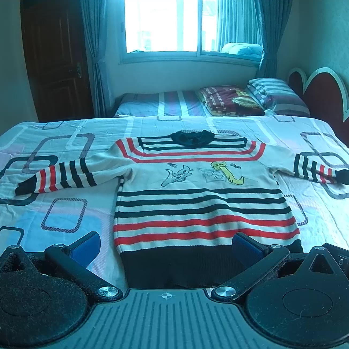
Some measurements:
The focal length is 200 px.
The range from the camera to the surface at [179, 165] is 60 centimetres.
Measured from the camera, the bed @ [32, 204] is 46 centimetres away.
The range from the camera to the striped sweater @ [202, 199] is 49 centimetres.
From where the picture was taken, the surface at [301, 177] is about 57 centimetres away.
